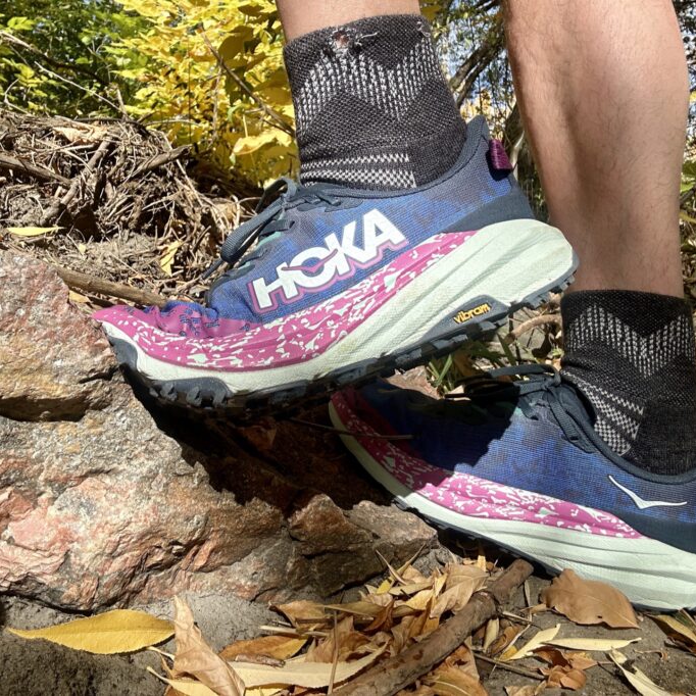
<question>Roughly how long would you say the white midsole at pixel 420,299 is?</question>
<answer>26 cm</answer>
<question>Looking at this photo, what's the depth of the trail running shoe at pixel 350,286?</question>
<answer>59 cm</answer>
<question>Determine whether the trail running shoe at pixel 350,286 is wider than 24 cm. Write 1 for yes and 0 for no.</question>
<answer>0</answer>
